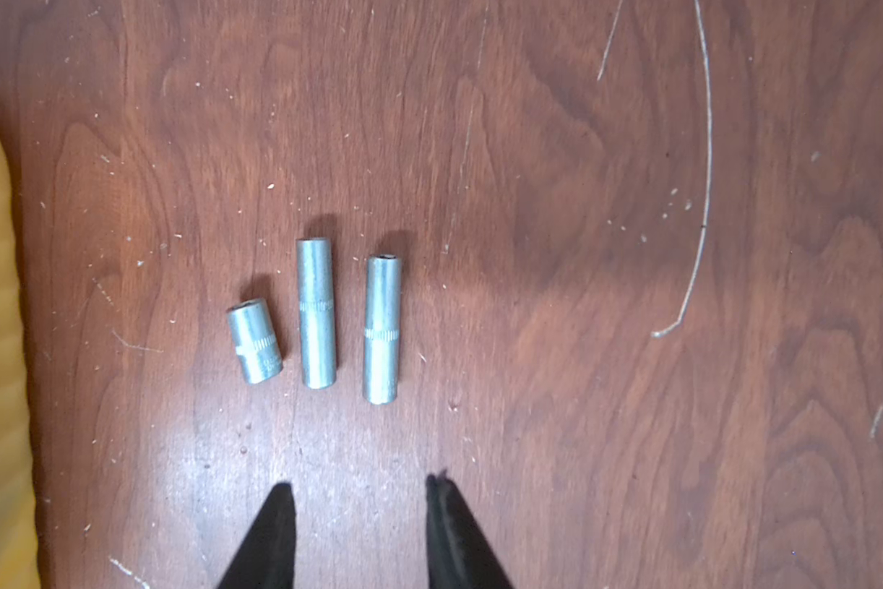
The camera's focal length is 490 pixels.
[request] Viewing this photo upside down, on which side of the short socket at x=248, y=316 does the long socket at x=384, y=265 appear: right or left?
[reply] Left.
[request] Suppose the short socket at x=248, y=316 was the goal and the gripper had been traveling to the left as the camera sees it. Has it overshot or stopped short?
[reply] Stopped short.
